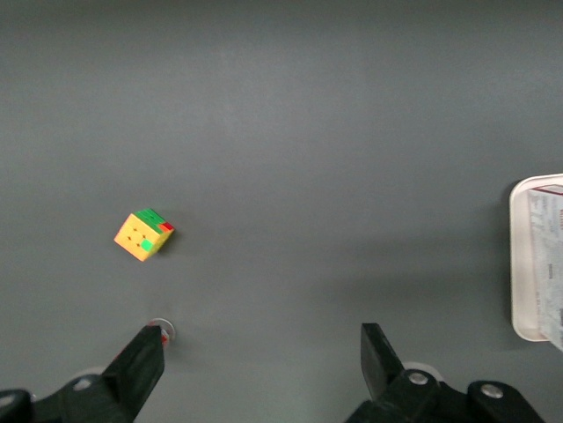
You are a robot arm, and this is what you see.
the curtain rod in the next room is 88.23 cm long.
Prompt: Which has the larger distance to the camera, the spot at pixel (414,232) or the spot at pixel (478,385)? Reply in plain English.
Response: Given the spot at pixel (414,232) and the spot at pixel (478,385), the farther one from the lens is the spot at pixel (414,232).

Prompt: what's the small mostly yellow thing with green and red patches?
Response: a puzzle cube

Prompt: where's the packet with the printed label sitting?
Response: it's in the pale tray at the right edge.

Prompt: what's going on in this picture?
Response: a robot gripper's black fingers reach over a plain grey surface with a few small items spread around on it.

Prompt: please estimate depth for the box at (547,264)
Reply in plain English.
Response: The distance from the camera to the box at (547,264) is 51.5 cm.

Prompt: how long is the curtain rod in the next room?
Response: the curtain rod is 88.23 cm long.

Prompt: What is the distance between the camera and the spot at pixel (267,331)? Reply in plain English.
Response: The camera is separated from the spot at pixel (267,331) by 60.3 cm.

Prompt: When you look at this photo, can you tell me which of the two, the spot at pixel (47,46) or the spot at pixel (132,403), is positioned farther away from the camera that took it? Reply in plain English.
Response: Of the spot at pixel (47,46) and the spot at pixel (132,403), the more distant from the viewpoint is the spot at pixel (47,46).

